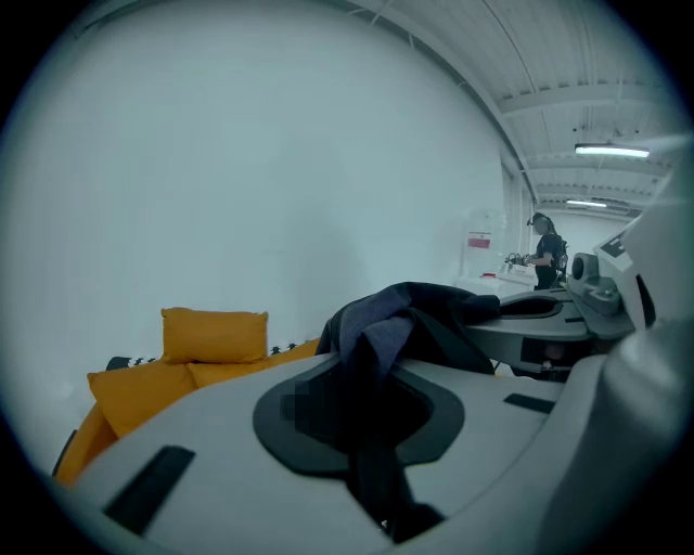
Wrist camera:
Input: How far does the camera sit from the point at (247, 333)? Give it in inches. A rough figure will do. Return JSON.
Output: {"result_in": 18}
Input: I'd like the distance from the camera to the point at (279, 346). Give it in inches. A rough figure will do. Return JSON.
Output: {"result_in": 24}
Input: Estimate the camera's range to the point at (388, 168). Give it in inches. A rough figure will do. Return JSON.
Output: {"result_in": 27}
Input: What's the depth of the point at (324, 194) in this frame? Give it in inches. A rough figure will do. Return JSON.
Output: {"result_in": 23}
Input: Tell me which of the point at (282, 338) and the point at (240, 152) is more distant from the lens. Return JSON.
Output: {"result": "point at (282, 338)"}
Input: Estimate the distance that separates the point at (247, 333) and the point at (282, 338). Give it in inches. A rough figure will do. Return JSON.
Output: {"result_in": 6}
Input: If you measured straight from the point at (279, 346) to the point at (388, 168) with a ruler, what would you get? Give it in inches. A rough figure will do. Return JSON.
Output: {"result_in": 36}
